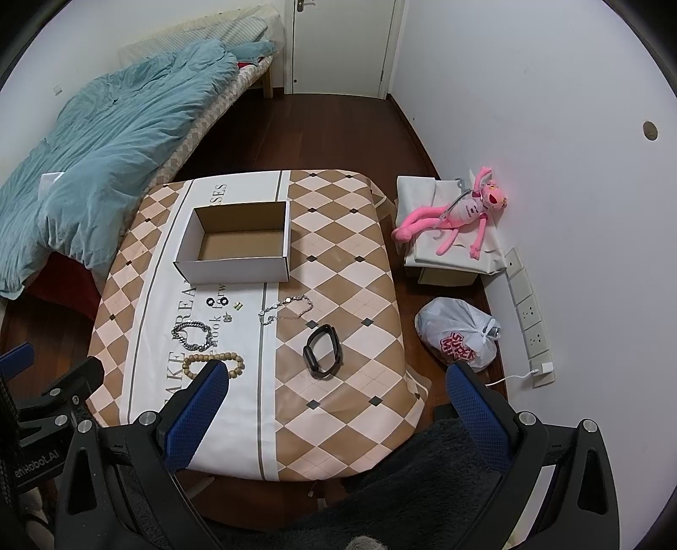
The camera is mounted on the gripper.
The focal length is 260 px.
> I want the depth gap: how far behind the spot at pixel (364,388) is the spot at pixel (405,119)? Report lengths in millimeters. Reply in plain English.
Behind the spot at pixel (364,388), at a greater camera distance, sits the spot at pixel (405,119), by 1256 millimeters.
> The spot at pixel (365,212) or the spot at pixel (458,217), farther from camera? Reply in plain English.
Ranking the spot at pixel (365,212) and the spot at pixel (458,217) by depth, the farther comes out as the spot at pixel (458,217).
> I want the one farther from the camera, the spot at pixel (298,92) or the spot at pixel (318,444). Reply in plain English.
Checking the spot at pixel (298,92) against the spot at pixel (318,444), the farther from the camera turns out to be the spot at pixel (298,92).
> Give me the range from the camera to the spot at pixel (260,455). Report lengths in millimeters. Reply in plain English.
Measured from the camera, the spot at pixel (260,455) is 285 millimeters away.
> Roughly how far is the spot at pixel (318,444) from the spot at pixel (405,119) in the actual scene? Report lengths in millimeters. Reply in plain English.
Straight-line distance, the spot at pixel (318,444) to the spot at pixel (405,119): 2008 millimeters.
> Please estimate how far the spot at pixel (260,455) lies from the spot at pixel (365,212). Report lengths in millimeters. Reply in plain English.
The 3D distance between the spot at pixel (260,455) and the spot at pixel (365,212) comes to 464 millimeters.
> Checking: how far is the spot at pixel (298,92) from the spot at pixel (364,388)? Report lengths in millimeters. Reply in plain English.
The distance from the spot at pixel (298,92) to the spot at pixel (364,388) is 2475 millimeters.
